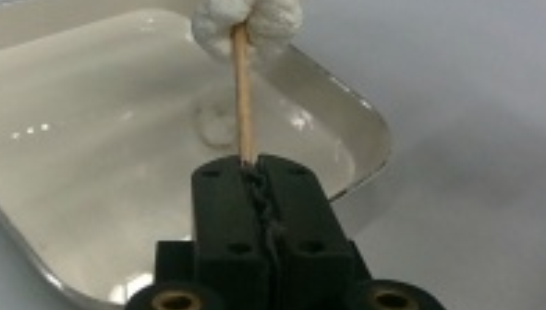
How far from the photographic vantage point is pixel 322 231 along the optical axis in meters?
0.083

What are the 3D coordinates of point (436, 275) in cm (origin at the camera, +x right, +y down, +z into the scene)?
(5.8, 4.4, 22.4)

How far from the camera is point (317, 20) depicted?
0.329 metres

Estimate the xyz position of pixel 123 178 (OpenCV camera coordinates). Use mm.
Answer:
(-54, 8, 212)

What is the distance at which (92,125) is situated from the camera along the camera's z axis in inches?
8.92

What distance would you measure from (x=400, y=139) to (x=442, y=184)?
0.027 metres

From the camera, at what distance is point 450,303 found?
21.7cm

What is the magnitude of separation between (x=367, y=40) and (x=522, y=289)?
0.152 metres

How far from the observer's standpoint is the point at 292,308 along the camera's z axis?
7.6 cm

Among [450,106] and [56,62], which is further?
[450,106]

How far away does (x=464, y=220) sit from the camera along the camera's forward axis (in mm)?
250

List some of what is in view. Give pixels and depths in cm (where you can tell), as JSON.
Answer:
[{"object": "thin wooden skewer", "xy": [242, 112]}, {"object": "tray", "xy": [84, 197], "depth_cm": 20.1}]

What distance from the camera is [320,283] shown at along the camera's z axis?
0.251 ft

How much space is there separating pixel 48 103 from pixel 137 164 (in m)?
0.046

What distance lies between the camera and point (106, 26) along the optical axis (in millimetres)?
275

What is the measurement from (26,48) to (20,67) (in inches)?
0.53

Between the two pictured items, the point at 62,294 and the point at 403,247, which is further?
the point at 403,247
